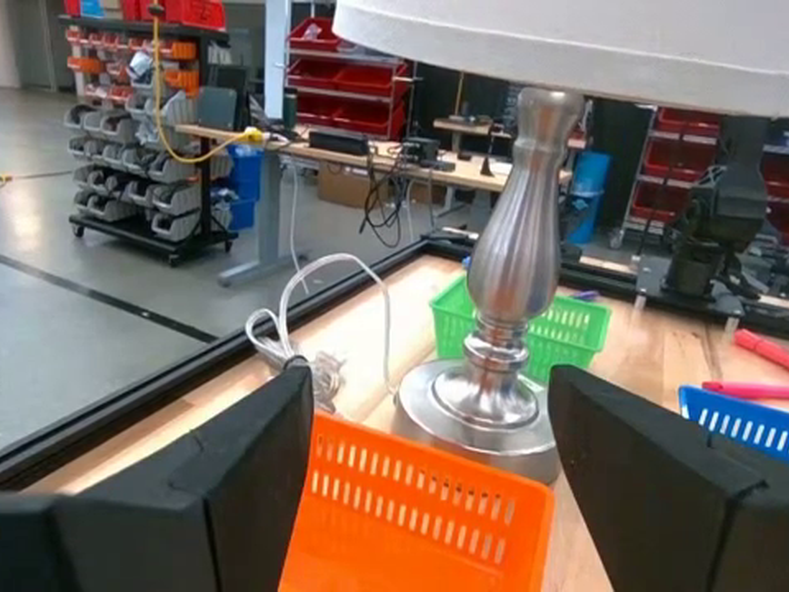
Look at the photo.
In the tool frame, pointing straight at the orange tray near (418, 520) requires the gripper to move down.
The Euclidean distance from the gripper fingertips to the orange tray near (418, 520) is 21.4 cm.
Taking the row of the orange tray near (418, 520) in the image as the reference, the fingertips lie above it.
